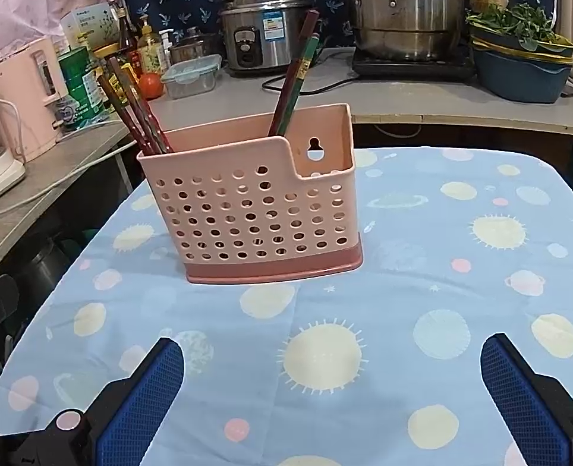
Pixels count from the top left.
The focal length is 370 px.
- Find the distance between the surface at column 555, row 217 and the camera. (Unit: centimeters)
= 35.4
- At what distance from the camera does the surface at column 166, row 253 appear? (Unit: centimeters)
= 42.5
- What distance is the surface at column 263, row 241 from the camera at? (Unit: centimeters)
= 33.4
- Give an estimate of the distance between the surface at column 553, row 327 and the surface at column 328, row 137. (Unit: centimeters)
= 26.4
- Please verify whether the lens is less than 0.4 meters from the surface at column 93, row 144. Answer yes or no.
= No.
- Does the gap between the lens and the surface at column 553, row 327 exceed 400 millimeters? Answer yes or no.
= No.
